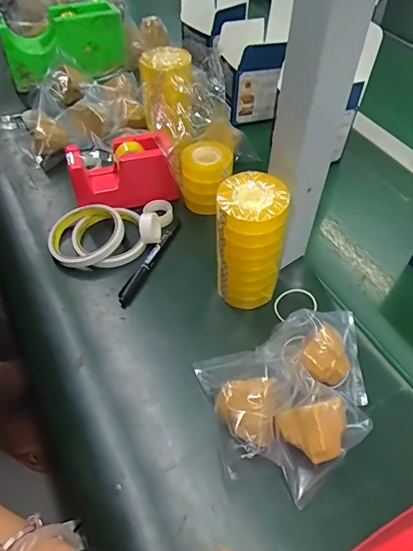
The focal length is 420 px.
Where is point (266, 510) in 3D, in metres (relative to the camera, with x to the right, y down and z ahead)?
(0.049, 0.191, 0.344)

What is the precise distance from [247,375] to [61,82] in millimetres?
490

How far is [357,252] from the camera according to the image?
0.517 m

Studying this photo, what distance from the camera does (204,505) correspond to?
0.346 m

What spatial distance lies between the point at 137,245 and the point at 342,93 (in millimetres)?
269

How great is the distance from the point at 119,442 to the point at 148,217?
24.5 centimetres

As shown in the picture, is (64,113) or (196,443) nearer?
(196,443)

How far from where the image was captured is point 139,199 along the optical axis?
1.773 ft

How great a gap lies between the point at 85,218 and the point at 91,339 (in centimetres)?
16.1

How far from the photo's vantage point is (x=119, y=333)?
437mm

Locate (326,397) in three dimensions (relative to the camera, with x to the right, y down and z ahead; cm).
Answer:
(10.1, 10.2, 35.6)

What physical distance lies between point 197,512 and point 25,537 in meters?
0.129

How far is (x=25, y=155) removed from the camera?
1.856 feet

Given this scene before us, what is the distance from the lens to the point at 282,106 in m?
0.358

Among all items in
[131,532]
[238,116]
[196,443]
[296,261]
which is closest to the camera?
[131,532]

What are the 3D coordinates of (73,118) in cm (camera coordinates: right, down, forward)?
(-17.9, -21.1, 56.9)

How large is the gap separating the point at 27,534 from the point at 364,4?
417 mm

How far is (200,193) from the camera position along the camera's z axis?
52.5 cm

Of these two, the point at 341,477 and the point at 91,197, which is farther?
the point at 91,197

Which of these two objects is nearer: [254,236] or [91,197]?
[254,236]

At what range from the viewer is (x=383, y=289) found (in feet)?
1.594

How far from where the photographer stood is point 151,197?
0.545 metres

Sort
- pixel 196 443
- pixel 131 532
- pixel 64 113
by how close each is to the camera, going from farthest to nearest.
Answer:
pixel 64 113
pixel 196 443
pixel 131 532
